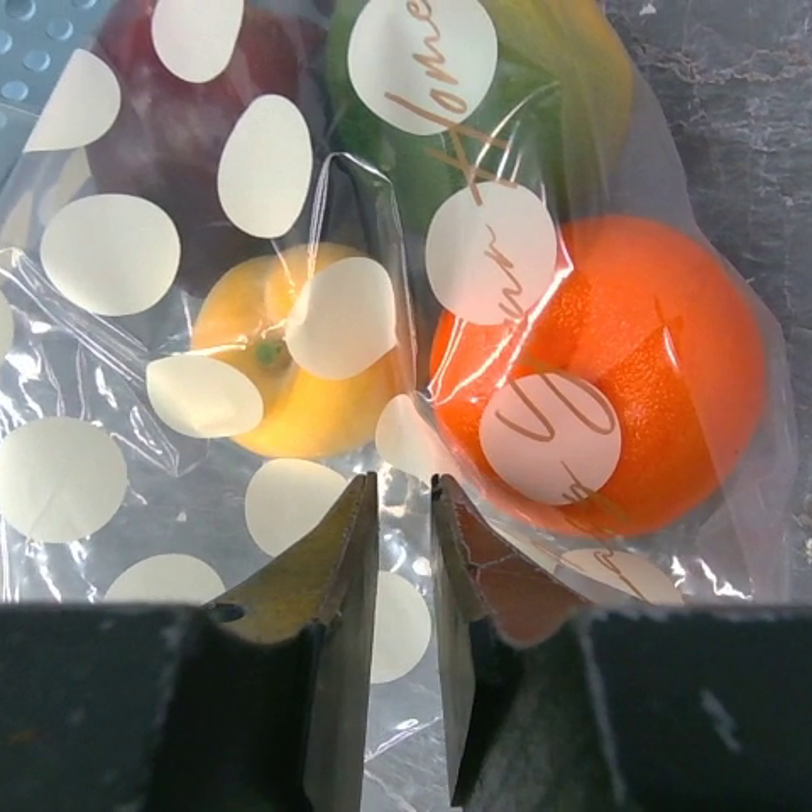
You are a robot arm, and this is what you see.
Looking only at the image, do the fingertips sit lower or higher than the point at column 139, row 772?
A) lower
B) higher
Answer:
B
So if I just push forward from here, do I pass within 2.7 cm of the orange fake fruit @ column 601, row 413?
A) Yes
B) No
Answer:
B
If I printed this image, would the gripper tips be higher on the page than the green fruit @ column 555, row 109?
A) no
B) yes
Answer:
A
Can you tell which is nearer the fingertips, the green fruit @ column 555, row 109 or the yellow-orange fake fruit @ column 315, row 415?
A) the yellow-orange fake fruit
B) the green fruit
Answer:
A
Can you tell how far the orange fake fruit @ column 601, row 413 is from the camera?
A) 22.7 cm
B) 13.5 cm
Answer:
B
